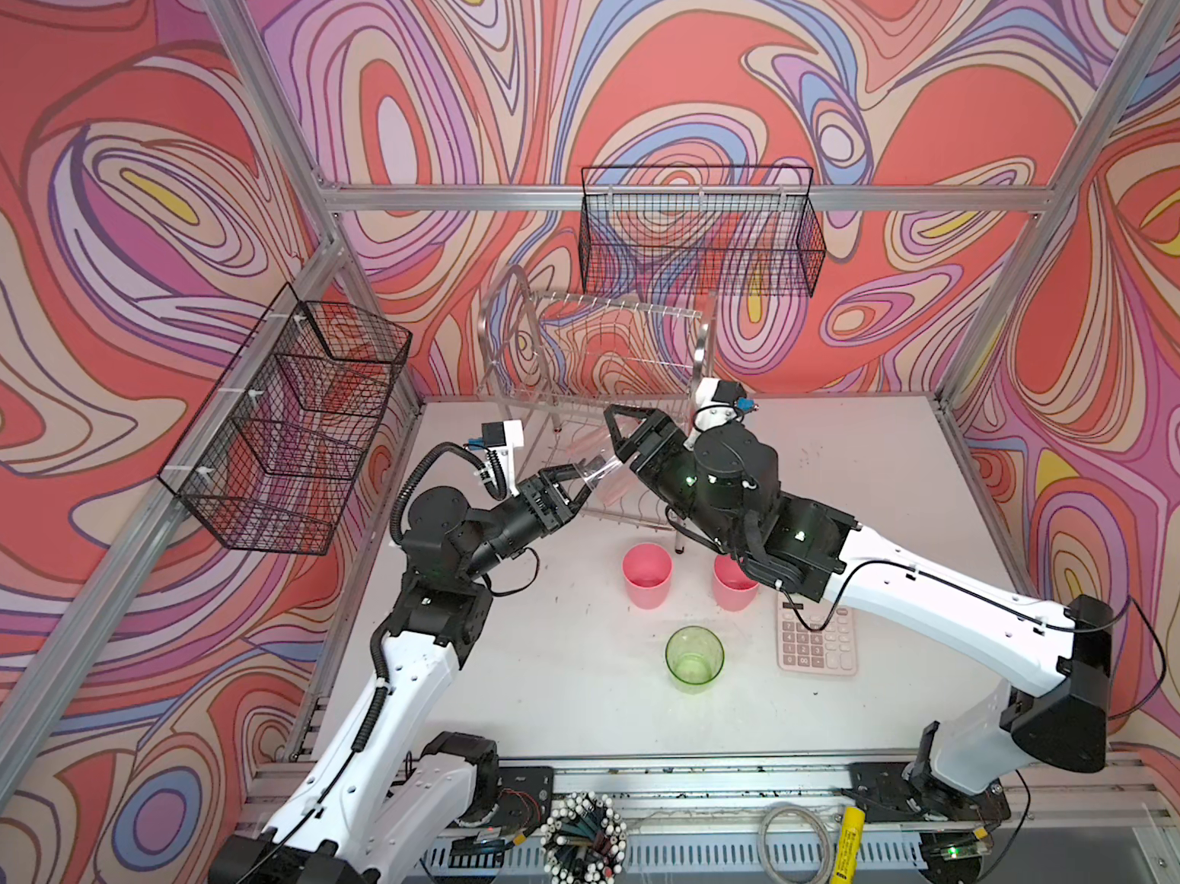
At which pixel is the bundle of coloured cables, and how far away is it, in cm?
(585, 828), 60.2 cm
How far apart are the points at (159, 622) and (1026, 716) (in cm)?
88.4
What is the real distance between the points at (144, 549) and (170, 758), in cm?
24.7
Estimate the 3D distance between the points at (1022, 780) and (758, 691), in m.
0.34
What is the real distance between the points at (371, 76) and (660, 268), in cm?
52.5
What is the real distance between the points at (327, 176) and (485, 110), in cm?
28.5
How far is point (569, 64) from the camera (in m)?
0.81
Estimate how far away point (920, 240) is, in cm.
102.4
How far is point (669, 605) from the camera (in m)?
0.92
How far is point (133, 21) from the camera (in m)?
0.61
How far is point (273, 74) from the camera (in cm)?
78.6
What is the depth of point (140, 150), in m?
0.61
